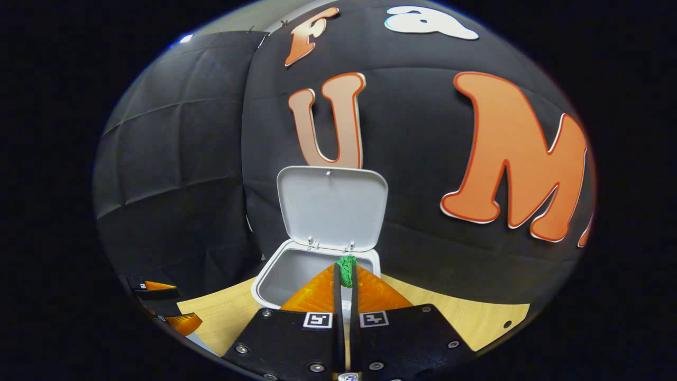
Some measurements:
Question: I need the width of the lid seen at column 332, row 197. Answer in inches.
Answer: Around 7 in.

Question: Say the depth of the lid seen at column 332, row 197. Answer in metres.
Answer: Around 0.28 m.

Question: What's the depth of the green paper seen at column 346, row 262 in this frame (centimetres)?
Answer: Around 13 cm.

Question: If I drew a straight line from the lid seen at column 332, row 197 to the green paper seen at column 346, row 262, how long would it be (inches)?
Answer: Around 6 in.

